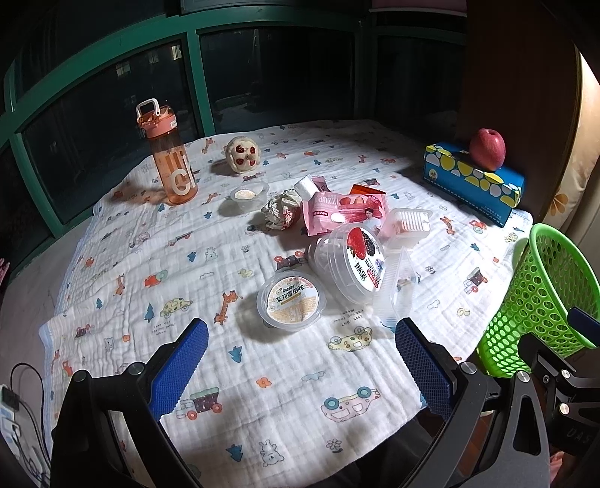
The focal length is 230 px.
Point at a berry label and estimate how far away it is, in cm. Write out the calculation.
Position in the image: (365, 256)
Endpoints: (354, 228), (377, 289)
Size in pixels = √((377 - 354)² + (289 - 228)²) = 65 px
Real size ≈ 7.3 cm
Distance = focal length · real size / size in pixels = 230 · 7.3 / 65 = 25.8 cm
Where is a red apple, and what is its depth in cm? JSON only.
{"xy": [484, 156], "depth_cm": 30.1}
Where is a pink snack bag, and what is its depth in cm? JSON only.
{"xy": [328, 210], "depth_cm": 31.8}
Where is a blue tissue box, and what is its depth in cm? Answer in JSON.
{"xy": [492, 193], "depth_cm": 31.2}
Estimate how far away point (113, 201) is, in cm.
49.9
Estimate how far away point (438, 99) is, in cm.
52.7
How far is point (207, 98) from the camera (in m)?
0.517
